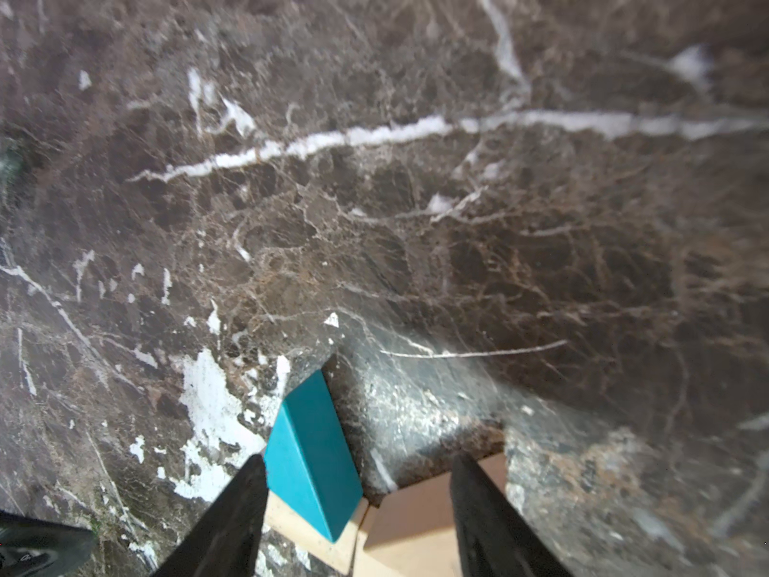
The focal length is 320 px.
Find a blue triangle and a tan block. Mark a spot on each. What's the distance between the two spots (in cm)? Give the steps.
Blue triangle: pixel (314, 477), depth ≈ 12.6 cm
Tan block: pixel (413, 532), depth ≈ 11.4 cm
Difference across the image ≈ 3.8 cm
Depth difference = 12.6 − 11.4 = 1.2 cm
Straight-line distance = √(difference across the image² + depth difference²) = √(3.8² + 1.2²) = 4.0 cm
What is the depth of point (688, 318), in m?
0.094
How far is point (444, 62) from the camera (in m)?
0.108
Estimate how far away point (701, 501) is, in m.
0.101
